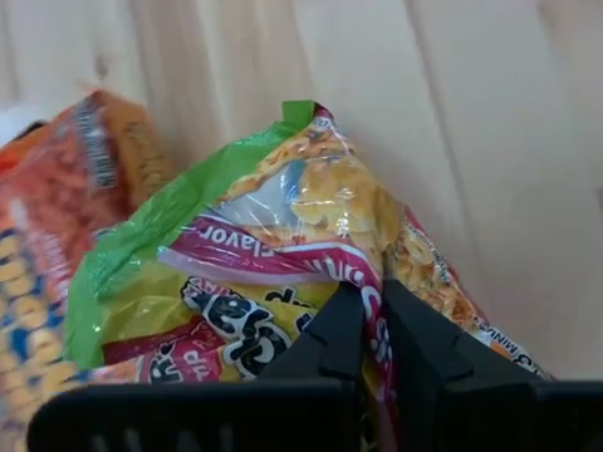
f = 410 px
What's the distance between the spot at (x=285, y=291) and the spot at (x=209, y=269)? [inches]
1 in
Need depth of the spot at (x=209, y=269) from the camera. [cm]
11 cm
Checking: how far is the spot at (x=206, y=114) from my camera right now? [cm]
19 cm
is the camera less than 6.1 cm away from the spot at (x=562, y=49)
no
